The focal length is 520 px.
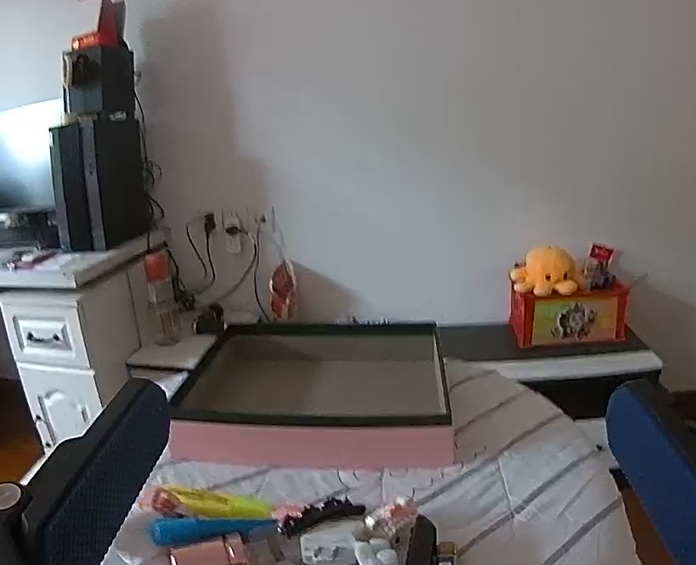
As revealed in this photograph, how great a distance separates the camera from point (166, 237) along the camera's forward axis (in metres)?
1.64

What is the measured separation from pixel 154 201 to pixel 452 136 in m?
0.97

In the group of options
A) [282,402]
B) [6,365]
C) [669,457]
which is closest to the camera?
[669,457]

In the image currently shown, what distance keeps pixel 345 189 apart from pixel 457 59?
1.683 feet

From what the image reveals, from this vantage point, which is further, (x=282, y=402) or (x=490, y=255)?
(x=490, y=255)

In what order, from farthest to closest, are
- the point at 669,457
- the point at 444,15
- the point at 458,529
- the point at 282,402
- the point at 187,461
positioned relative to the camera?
the point at 444,15
the point at 282,402
the point at 187,461
the point at 458,529
the point at 669,457

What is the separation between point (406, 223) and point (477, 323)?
38.5 centimetres

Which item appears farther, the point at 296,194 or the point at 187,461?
the point at 296,194

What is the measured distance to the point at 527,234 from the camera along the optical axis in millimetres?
1520

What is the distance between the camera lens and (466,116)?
4.760 feet

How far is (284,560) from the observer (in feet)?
1.14

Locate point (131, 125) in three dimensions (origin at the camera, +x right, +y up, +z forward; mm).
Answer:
(-661, 459, 1438)

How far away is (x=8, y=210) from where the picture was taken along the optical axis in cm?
154.9

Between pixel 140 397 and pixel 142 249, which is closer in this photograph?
pixel 140 397

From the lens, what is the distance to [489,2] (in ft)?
4.44

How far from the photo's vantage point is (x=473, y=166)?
1.49 m

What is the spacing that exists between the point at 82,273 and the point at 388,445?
3.294 feet

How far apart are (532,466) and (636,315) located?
1.35m

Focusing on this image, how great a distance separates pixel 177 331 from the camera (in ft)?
4.82

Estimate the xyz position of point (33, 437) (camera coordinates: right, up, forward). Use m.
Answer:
(-1.173, -0.595, 1.644)

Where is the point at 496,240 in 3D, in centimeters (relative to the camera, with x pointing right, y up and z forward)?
(44.7, 12.2, 153.5)

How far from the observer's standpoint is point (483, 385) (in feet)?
1.98

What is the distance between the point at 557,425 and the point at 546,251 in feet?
3.12
